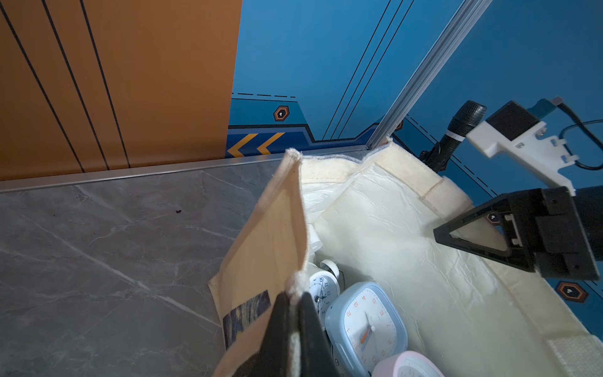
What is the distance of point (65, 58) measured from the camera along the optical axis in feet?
0.949

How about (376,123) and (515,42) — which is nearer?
(515,42)

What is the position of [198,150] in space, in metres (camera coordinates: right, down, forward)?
(-0.234, -0.077, 0.502)

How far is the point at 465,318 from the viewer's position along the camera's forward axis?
0.246 metres

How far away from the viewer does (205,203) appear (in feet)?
1.427

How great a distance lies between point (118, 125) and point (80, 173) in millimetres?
107

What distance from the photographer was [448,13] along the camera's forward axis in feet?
1.941

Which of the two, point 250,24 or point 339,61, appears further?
point 339,61

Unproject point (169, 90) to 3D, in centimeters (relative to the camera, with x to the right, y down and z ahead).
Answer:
(-22.9, -15.9, 37.8)

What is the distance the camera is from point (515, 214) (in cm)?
19.5

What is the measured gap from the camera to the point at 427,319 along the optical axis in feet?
0.935

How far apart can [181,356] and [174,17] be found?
17.75 inches

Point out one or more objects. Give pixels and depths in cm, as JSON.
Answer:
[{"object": "black microphone", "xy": [456, 134], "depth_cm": 49.4}]

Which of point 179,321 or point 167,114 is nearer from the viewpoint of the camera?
point 179,321

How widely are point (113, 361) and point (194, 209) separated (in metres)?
0.227

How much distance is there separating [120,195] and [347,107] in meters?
0.621

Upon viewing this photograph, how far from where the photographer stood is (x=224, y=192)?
466 millimetres

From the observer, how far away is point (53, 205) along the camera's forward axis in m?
0.340
